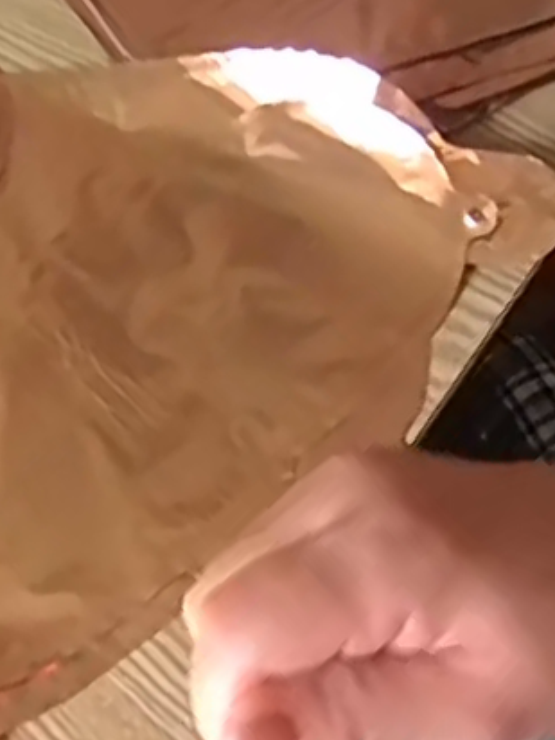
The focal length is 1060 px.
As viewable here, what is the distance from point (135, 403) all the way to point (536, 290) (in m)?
0.456

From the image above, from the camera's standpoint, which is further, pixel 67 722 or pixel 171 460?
pixel 171 460

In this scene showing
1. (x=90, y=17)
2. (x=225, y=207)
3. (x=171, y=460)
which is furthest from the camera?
(x=90, y=17)

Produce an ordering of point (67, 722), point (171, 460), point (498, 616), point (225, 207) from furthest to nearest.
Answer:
point (225, 207) > point (171, 460) > point (67, 722) > point (498, 616)

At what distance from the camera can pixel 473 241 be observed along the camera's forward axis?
37.4 centimetres

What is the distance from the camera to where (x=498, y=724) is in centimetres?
22.8

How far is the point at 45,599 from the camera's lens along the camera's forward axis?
333mm

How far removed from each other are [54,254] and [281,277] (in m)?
0.084

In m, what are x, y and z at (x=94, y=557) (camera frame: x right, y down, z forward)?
(-0.057, 0.058, 0.338)

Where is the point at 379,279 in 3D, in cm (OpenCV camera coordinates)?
(3.6, -3.2, 37.0)

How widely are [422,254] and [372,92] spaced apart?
2.54 inches

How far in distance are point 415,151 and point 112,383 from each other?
137mm

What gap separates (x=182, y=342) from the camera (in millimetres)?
371

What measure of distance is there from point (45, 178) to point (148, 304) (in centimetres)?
6.9

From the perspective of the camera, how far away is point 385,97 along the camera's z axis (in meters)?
0.382

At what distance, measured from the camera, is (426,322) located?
0.368 metres

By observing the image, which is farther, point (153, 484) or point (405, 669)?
point (153, 484)

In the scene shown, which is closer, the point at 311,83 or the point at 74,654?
the point at 74,654

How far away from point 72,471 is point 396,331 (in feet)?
0.388

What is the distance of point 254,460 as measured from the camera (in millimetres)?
352

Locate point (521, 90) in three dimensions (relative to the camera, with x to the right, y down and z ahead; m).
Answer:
(0.097, -0.110, 0.412)

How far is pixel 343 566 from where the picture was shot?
221 millimetres

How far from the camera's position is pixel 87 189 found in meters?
0.396
